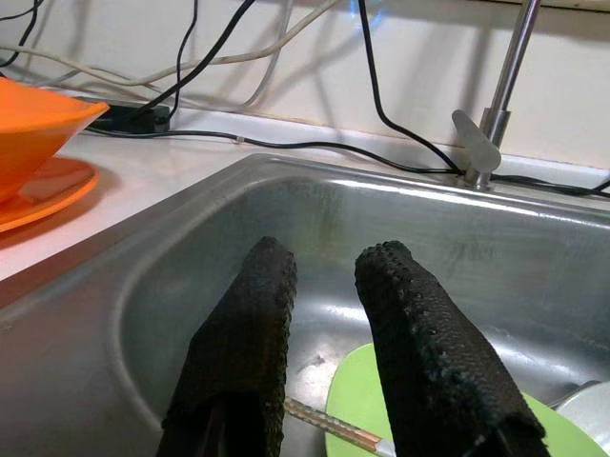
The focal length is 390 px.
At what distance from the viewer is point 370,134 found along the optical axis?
1.655 ft

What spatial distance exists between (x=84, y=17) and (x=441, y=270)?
573mm

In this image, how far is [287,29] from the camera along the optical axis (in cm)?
47.7

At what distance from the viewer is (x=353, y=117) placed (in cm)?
50.4

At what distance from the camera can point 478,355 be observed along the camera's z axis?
0.200ft

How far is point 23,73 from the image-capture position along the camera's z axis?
0.545 meters

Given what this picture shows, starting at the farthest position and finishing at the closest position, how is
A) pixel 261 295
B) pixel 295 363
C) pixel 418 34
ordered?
pixel 418 34, pixel 295 363, pixel 261 295

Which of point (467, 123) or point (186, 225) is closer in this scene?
point (186, 225)

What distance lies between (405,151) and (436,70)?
10.3cm

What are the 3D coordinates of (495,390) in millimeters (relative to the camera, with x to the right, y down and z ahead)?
(29, 25, 57)

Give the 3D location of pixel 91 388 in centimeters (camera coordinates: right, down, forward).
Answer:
(-6.6, 5.0, 11.6)

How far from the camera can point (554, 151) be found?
47.4 centimetres

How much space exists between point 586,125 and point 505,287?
22.5 cm

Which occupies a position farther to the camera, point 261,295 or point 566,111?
point 566,111

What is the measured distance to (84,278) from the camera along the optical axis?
0.570ft

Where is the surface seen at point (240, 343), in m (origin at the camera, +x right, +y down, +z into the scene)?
(-0.011, 0.020, 0.064)

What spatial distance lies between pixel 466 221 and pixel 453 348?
0.385 metres

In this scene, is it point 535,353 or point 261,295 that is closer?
point 261,295

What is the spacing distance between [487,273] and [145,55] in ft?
1.685

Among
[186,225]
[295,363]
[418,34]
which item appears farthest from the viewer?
[418,34]

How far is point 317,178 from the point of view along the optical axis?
412 millimetres

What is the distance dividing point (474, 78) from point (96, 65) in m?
0.505

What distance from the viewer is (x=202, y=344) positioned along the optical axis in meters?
0.066
